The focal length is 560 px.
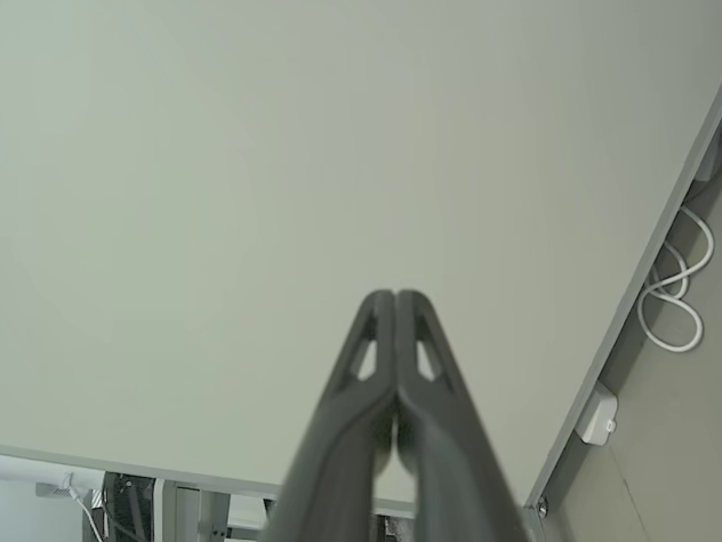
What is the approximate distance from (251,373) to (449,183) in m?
0.418

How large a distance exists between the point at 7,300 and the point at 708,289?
97.6 centimetres

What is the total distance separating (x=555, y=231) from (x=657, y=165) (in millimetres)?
154

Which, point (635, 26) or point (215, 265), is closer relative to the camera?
point (635, 26)

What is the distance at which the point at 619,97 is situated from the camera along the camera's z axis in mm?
667

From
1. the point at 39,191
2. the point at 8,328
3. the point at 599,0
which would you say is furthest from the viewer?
the point at 8,328

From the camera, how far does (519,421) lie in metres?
0.913

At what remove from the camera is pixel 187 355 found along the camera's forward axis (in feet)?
2.811

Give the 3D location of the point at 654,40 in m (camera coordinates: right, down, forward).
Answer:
(0.345, -0.273, 0.635)

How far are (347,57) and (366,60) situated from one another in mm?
21

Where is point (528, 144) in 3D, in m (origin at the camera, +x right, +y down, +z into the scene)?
(0.211, -0.160, 0.696)

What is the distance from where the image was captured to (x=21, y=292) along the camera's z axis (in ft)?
2.656

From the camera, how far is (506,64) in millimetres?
653

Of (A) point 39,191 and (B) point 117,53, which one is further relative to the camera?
(A) point 39,191

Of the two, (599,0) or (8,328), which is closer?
(599,0)

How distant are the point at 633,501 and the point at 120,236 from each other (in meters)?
0.833

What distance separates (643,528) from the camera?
0.773m

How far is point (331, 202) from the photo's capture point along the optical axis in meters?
0.739

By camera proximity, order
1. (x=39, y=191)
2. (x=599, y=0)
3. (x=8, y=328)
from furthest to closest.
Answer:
(x=8, y=328)
(x=39, y=191)
(x=599, y=0)

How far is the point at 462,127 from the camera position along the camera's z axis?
0.689 meters

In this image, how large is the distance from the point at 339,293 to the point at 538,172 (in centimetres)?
31.8

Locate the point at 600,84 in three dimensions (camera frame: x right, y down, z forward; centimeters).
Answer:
(28.9, -22.7, 66.0)

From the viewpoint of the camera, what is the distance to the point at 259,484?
978 millimetres
